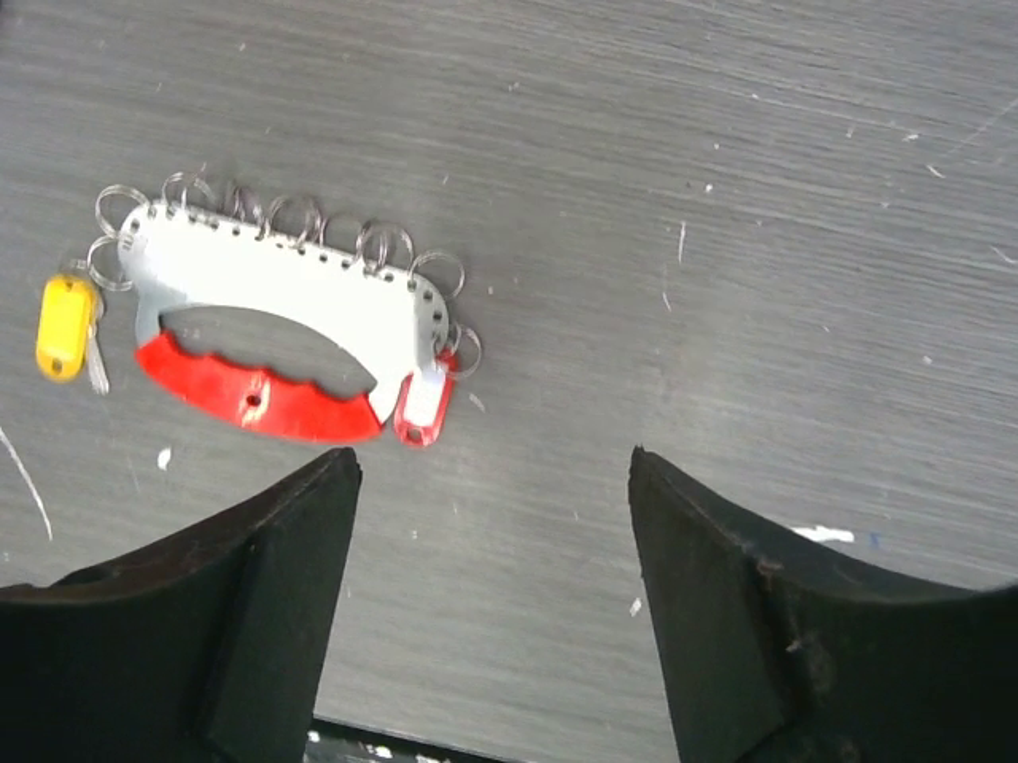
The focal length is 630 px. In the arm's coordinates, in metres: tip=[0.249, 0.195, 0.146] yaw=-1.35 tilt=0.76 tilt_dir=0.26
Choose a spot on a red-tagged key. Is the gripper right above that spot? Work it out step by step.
Red-tagged key: pixel (419, 417)
Going straight down, the gripper lands at: (508, 394)
Error right in the picture ~ -0.040 m
Error up in the picture ~ -0.010 m
Picture right, in the arm's axes = (cos(yaw), sin(yaw)) = (cos(-1.35), sin(-1.35)) = (0.219, -0.976)
Picture up, in the arm's axes = (-sin(yaw), cos(yaw)) = (0.976, 0.219)
Move = error right * picture right + error up * picture up = -0.040 * (0.219, -0.976) + (-0.010) * (0.976, 0.219) = (-0.019, 0.037) m
New position = tip + move = (0.249, 0.195) + (-0.019, 0.037) = (0.230, 0.232) m
Distance to move = sqrt((-0.019)**2 + 0.037**2) = 0.042 m
Lined up (within 0.02 m)? 0.042 >= 0.02, so no
